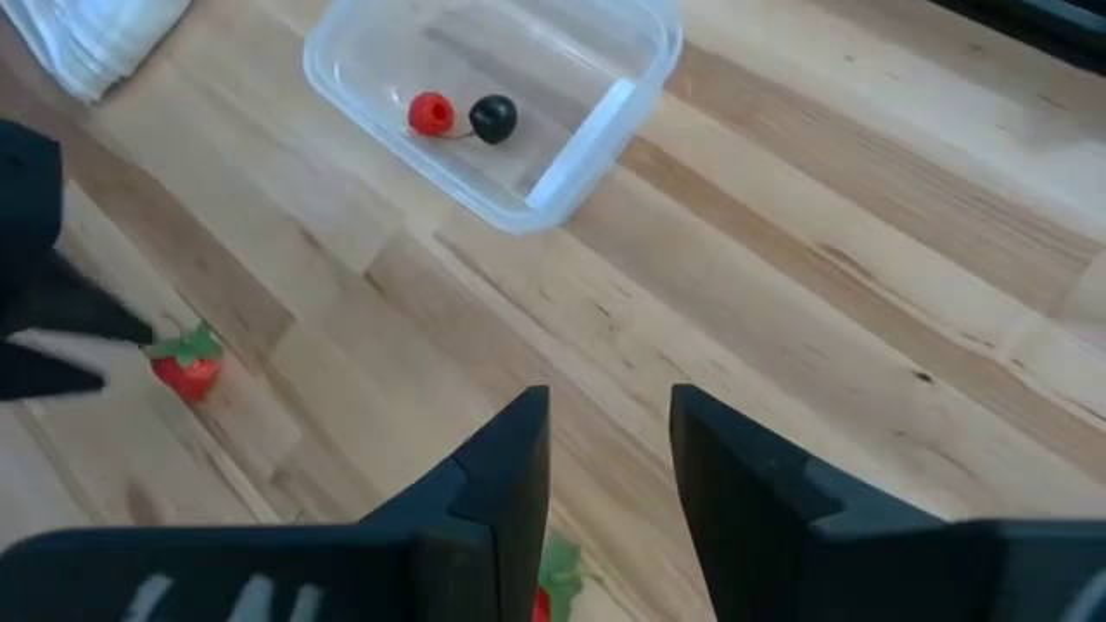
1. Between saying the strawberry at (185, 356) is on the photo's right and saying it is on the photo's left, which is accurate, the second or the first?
the second
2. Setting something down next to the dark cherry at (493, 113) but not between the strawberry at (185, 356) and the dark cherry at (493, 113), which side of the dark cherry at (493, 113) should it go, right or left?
right
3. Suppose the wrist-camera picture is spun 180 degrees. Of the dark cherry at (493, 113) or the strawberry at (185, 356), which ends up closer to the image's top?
the strawberry
